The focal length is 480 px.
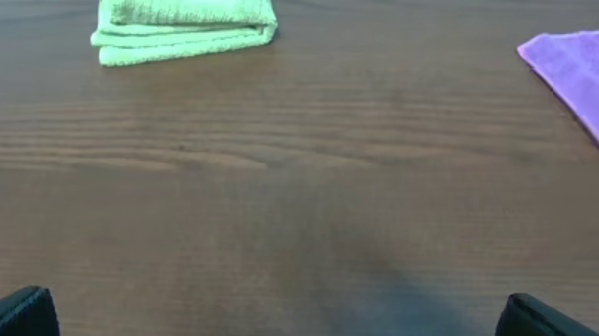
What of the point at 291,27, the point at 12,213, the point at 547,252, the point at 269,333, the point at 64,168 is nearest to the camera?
the point at 269,333

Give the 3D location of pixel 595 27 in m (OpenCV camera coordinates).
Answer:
(0.264, -0.126, 0.437)

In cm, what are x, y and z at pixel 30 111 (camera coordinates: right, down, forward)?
(-21.9, -4.6, 37.6)

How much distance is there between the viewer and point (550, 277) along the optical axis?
0.853 feet

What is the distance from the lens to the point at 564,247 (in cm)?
27.3

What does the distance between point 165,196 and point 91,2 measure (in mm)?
326

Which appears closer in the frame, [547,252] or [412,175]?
[547,252]

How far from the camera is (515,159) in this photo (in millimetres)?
323

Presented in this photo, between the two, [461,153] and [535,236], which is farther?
[461,153]

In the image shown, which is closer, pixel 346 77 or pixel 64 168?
pixel 64 168

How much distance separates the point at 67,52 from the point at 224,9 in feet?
0.529

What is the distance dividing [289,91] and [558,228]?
208mm

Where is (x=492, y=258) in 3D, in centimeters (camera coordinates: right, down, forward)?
(10.4, 4.9, 27.0)

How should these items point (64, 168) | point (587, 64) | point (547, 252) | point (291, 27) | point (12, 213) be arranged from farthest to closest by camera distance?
point (291, 27) > point (587, 64) > point (64, 168) > point (12, 213) > point (547, 252)

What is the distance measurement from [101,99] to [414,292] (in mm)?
283

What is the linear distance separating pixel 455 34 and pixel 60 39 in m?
0.380

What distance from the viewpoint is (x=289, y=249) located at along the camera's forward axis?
277 mm

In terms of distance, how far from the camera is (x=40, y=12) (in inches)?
19.90

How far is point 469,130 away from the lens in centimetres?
34.3

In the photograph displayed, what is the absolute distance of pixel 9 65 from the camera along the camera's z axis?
0.427m

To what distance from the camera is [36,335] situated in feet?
0.287

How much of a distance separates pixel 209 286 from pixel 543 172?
8.60 inches

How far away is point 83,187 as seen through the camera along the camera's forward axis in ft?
1.032
